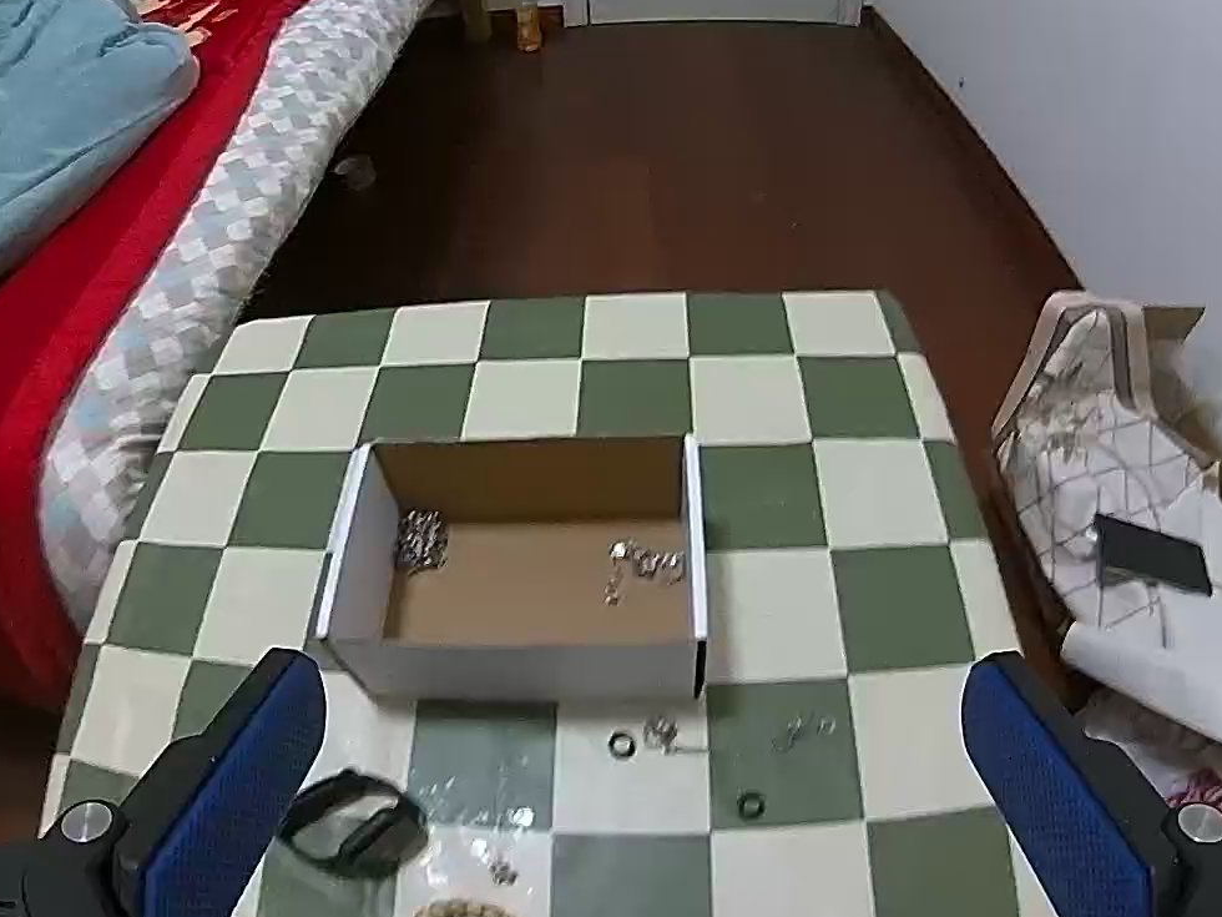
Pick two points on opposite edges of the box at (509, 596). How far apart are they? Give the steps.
True size ≈ 13.4 cm
Opposite edges: (508, 441), (511, 700)
Size in the image = sqrt((511 - 508)^2 + (700 - 441)^2) = 259 px
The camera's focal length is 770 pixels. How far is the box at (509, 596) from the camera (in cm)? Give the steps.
Distance = focal length * true size / size in the image = 770 * 13.4 / 259 = 39.8 cm
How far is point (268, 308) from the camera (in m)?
1.26
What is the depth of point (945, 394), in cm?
109.1
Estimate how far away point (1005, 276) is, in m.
1.28
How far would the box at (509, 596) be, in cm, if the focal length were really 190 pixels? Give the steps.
Distance = focal length * true size / size in the image = 190 * 13.4 / 259 = 9.8 cm
